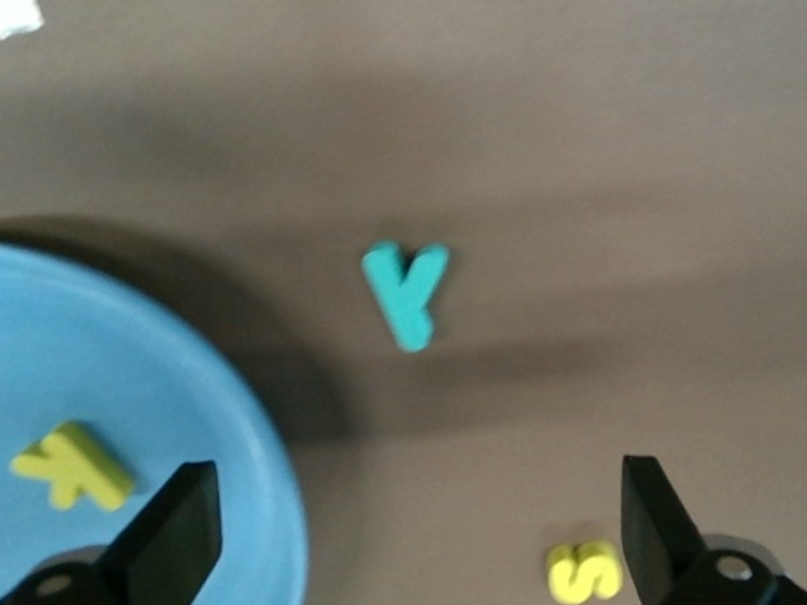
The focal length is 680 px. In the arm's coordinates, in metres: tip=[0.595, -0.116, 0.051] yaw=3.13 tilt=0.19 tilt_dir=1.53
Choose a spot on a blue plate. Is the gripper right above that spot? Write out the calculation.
Blue plate: pixel (23, 342)
Where the gripper would land: (435, 355)
Offset right in the image ≈ -0.129 m
Offset up in the image ≈ 0.011 m
Image right, in the arm's axes = (cos(yaw), sin(yaw)) = (cos(3.13), sin(3.13)) = (-1.000, 0.012)
Image up, in the arm's axes = (-sin(yaw), cos(yaw)) = (-0.012, -1.000)
Move = offset right * image right + offset up * image up = -0.129 * (-1.000, 0.012) + 0.011 * (-0.012, -1.000) = (0.129, -0.013) m
Target = tip + move = (0.595, -0.116) + (0.129, -0.013) = (0.724, -0.129) m
Distance to move = sqrt(0.129^2 + (-0.013)^2) = 0.130 m
Lined up (within 0.02 m)? 0.130 >= 0.02, so no
